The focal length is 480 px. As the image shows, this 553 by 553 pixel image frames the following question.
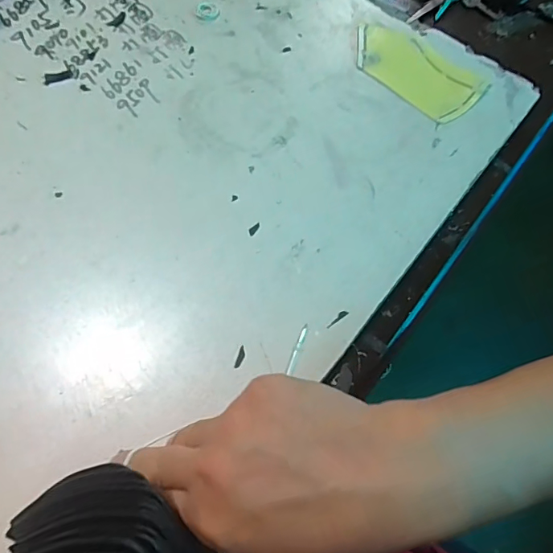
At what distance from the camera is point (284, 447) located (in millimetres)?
195

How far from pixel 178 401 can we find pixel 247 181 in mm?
183

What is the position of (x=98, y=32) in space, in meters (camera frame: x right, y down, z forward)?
(-0.169, -0.231, 0.453)

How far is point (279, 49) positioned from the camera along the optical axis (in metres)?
0.453

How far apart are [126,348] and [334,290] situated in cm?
15.7

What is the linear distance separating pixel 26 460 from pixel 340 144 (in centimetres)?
33.4

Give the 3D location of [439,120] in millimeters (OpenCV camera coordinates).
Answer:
(146, -140, 430)

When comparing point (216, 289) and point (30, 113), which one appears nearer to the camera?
point (216, 289)

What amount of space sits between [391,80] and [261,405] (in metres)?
0.355

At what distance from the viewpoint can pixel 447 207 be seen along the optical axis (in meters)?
0.390

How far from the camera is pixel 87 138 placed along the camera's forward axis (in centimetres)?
40.4

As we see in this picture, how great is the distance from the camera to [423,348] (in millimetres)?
1142

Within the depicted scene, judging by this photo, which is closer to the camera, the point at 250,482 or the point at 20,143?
the point at 250,482

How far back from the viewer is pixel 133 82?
43.2 cm

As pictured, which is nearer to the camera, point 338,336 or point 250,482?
point 250,482

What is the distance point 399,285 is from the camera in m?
0.369

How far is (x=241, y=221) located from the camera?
380 millimetres

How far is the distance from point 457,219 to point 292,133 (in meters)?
0.158

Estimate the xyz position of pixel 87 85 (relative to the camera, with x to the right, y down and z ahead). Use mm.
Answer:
(-169, -171, 428)

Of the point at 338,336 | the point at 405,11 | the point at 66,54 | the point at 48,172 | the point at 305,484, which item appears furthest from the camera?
the point at 405,11

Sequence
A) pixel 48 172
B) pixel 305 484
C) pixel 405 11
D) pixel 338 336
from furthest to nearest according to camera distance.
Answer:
1. pixel 405 11
2. pixel 48 172
3. pixel 338 336
4. pixel 305 484

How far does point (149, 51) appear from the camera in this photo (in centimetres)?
44.8

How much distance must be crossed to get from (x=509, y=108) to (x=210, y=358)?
1.149ft
